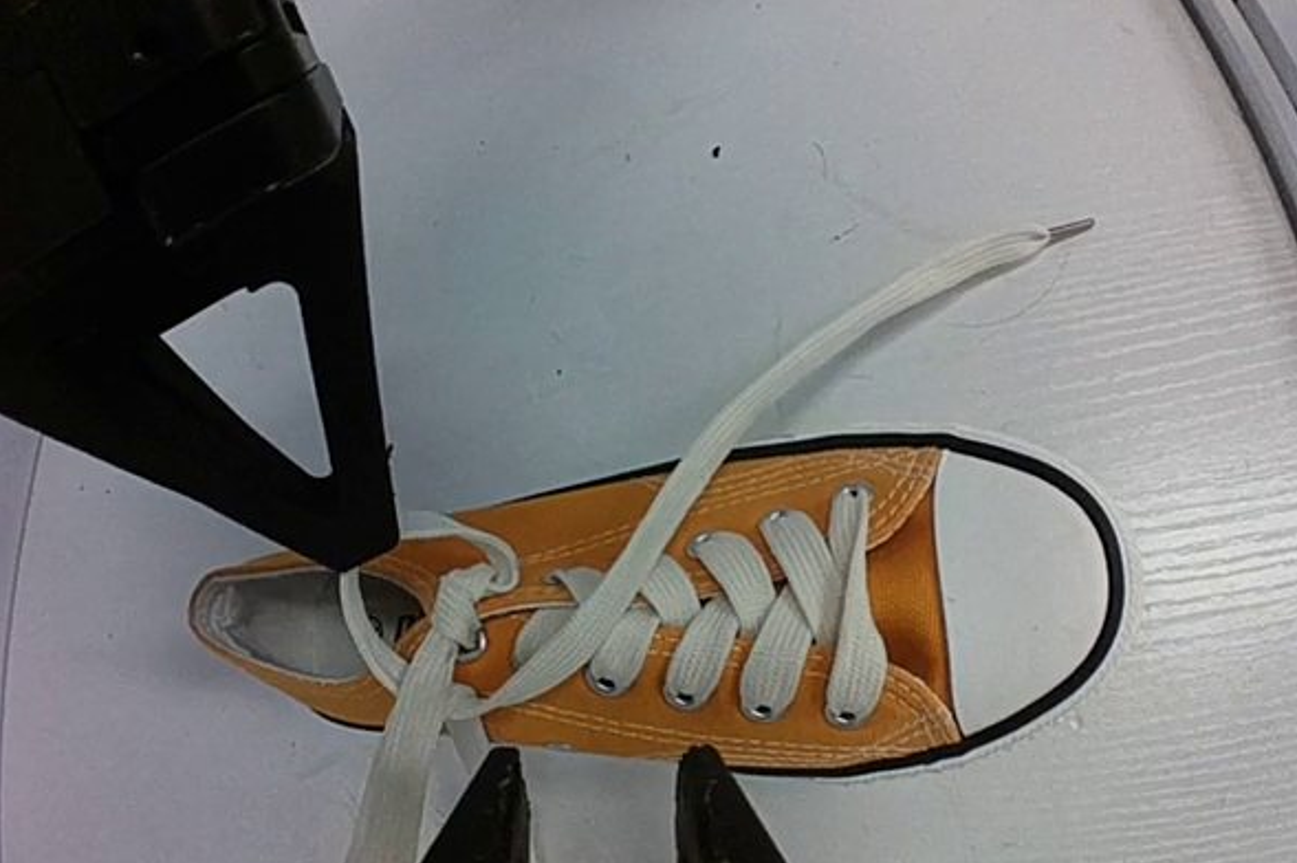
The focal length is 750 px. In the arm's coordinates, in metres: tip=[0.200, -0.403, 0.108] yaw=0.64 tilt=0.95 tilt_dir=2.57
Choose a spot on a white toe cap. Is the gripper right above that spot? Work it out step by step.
White toe cap: at (1022, 564)
Going straight down, the gripper lands at: (745, 746)
Offset right in the picture: about 0.061 m
Offset up in the picture: about 0.032 m
Picture right, in the arm's axes = (cos(yaw), sin(yaw)) = (cos(0.64), sin(0.64)) = (0.802, 0.597)
Picture up, in the arm's axes = (-sin(yaw), cos(yaw)) = (-0.597, 0.802)
Move = offset right * picture right + offset up * picture up = 0.061 * (0.802, 0.597) + 0.032 * (-0.597, 0.802) = (0.030, 0.062) m
New position = tip + move = (0.200, -0.403) + (0.030, 0.062) = (0.230, -0.341) m
Distance to move = sqrt(0.030^2 + 0.062^2) = 0.069 m
Lined up (within 0.02 m)? 0.069 >= 0.02, so no
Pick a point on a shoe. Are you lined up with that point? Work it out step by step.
Shoe: at (846, 604)
Going straight down, the gripper lands at: (745, 746)
Offset right in the picture: about 0.025 m
Offset up in the picture: about 0.028 m
Picture right, in the arm's axes = (cos(yaw), sin(yaw)) = (cos(0.64), sin(0.64)) = (0.802, 0.597)
Picture up, in the arm's axes = (-sin(yaw), cos(yaw)) = (-0.597, 0.802)
Move = offset right * picture right + offset up * picture up = 0.025 * (0.802, 0.597) + 0.028 * (-0.597, 0.802) = (0.003, 0.037) m
New position = tip + move = (0.200, -0.403) + (0.003, 0.037) = (0.203, -0.366) m
Distance to move = sqrt(0.003^2 + 0.037^2) = 0.037 m
Lined up (within 0.02 m)? 0.037 >= 0.02, so no
